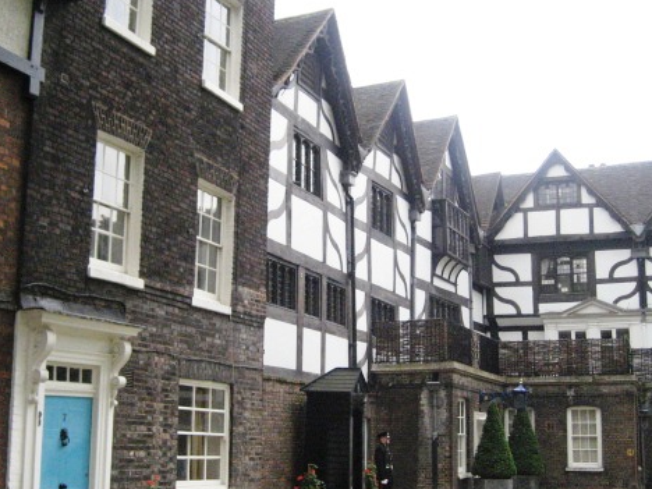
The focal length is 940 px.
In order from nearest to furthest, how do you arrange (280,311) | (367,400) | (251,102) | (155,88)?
(155,88), (251,102), (280,311), (367,400)

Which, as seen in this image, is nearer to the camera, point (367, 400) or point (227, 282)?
point (227, 282)

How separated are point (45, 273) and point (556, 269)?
99.1 feet

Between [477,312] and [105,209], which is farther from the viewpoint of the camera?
[477,312]

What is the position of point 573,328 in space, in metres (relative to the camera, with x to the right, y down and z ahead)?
(9.52, 3.23, 36.49)

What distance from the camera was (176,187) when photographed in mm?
12799

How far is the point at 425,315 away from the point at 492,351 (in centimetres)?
274

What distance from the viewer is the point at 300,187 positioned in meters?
21.3

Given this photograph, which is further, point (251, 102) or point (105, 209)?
point (251, 102)

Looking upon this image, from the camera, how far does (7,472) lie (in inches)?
372

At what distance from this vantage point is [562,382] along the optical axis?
29.1 meters

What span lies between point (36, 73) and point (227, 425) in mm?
5924

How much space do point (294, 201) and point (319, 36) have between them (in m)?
4.35

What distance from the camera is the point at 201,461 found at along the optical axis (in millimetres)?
13182

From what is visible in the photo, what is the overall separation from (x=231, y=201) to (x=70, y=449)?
5036mm

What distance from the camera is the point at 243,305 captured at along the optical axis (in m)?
14.3

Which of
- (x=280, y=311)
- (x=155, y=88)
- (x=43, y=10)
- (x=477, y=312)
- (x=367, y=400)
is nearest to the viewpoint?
(x=43, y=10)

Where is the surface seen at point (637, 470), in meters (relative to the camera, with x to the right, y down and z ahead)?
(9.13, 6.63, 27.74)

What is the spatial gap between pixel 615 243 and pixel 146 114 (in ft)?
93.2

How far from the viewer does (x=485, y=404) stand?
2725 cm

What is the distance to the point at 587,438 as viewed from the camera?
28.6m

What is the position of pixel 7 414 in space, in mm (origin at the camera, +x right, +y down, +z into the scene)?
(-3301, 1761, 9520)

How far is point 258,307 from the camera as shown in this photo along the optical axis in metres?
14.7
